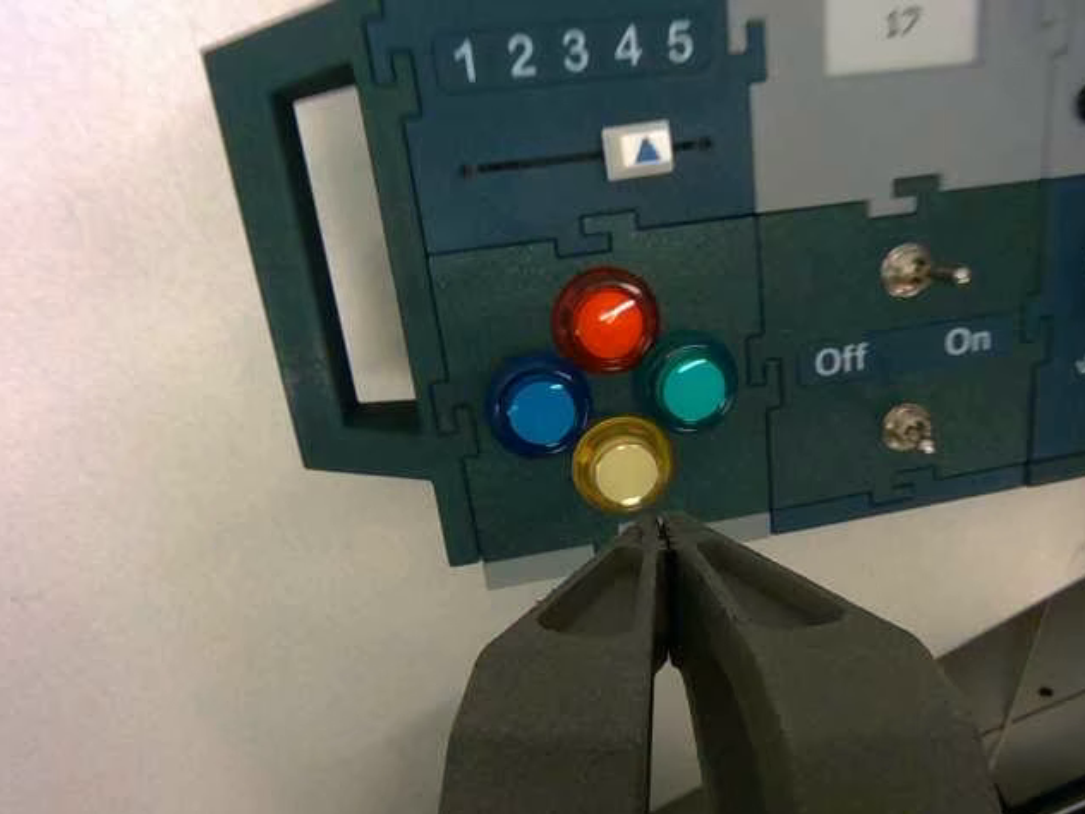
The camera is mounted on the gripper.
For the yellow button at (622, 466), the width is 0.03 m.
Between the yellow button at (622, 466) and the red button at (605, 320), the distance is 0.05 m.
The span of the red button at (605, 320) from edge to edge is 0.03 m.
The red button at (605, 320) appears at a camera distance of 0.22 m.
